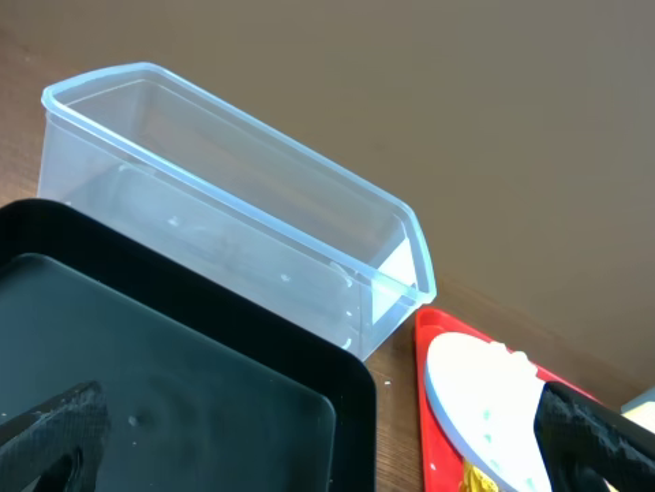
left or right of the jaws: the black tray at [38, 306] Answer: The black tray at [38, 306]? left.
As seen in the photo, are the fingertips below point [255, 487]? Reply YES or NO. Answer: NO.
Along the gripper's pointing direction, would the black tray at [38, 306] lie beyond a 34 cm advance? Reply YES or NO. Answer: NO
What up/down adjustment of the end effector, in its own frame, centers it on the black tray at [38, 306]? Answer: It's 8.1 cm down in the gripper's frame.
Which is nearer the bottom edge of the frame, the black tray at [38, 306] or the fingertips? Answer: The fingertips are nearer the bottom of the frame than the black tray at [38, 306].
